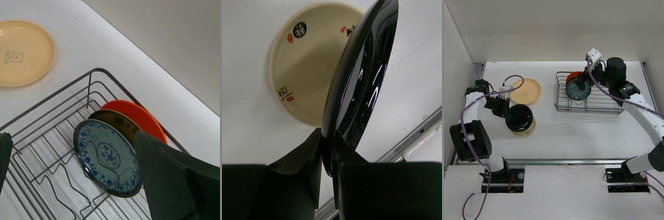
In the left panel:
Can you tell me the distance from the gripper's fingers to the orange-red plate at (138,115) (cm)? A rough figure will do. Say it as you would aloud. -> Twenty-two centimetres.
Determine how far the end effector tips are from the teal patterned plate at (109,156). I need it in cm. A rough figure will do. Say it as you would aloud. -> Twenty-four centimetres.
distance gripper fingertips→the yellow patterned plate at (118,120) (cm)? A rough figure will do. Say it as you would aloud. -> Twenty-two centimetres.
